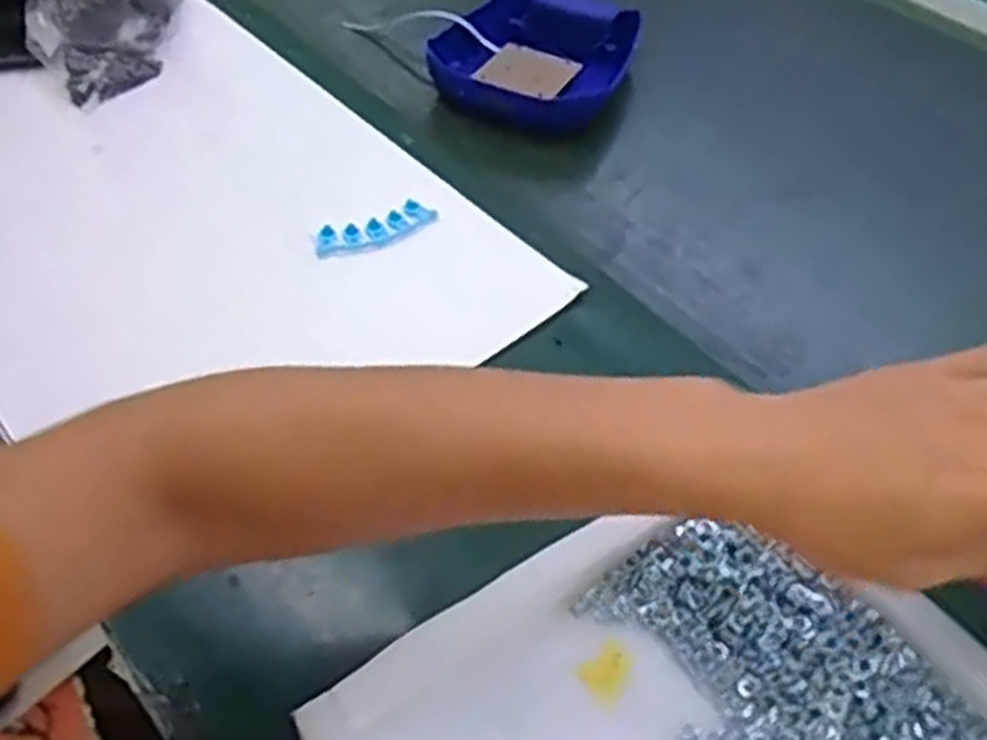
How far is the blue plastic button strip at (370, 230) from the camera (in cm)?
74.1
